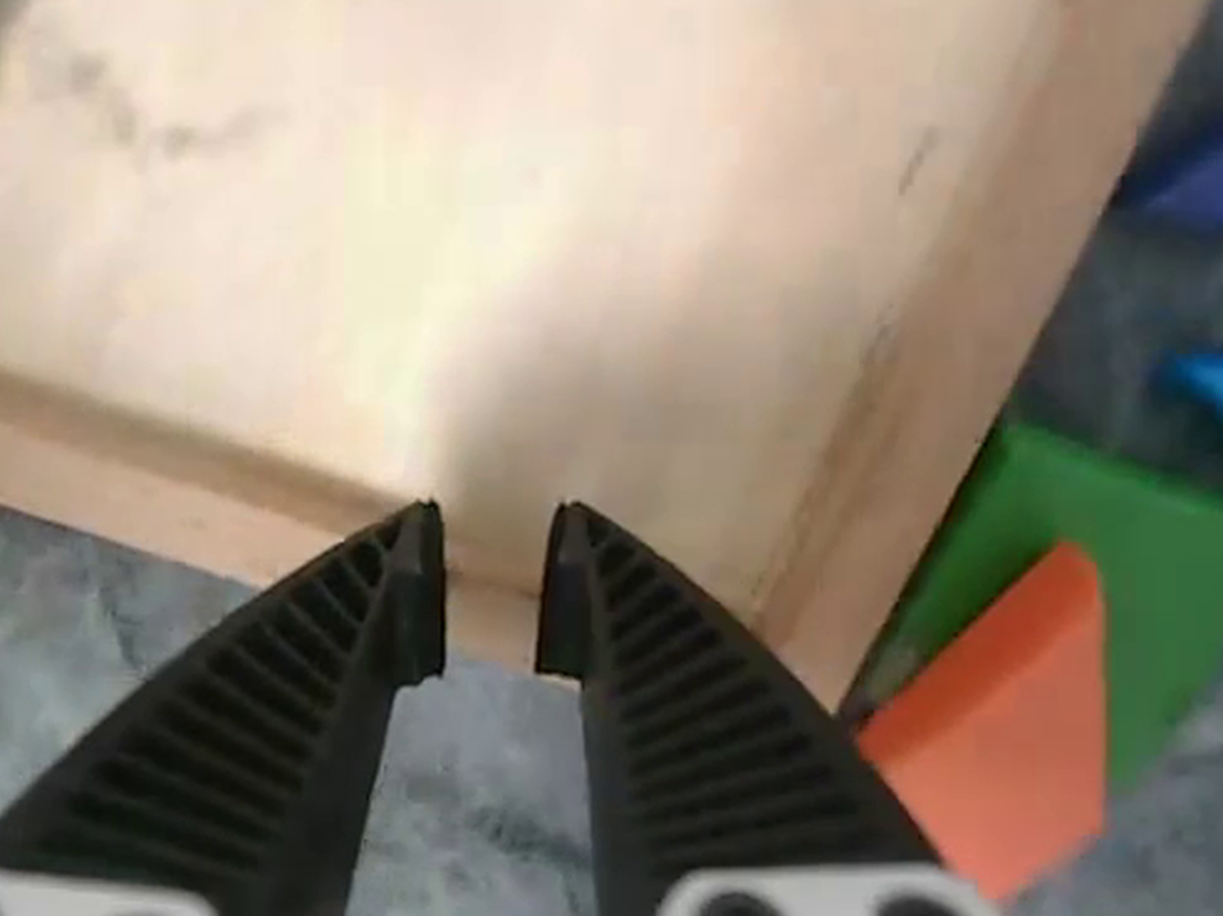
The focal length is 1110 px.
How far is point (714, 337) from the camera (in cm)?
12.3
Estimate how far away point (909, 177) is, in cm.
11.8
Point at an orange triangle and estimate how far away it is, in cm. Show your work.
Pixel: (986, 724)
Edge pixels: (955, 641), (1104, 806)
Apparent size = sqrt((1104 - 955)^2 + (806 - 641)^2) = 222 px
Real size: about 2.5 cm
Depth = focal length * real size / apparent size = 1110 * 2.5 / 222 = 12.5 cm
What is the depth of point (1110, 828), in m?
0.143
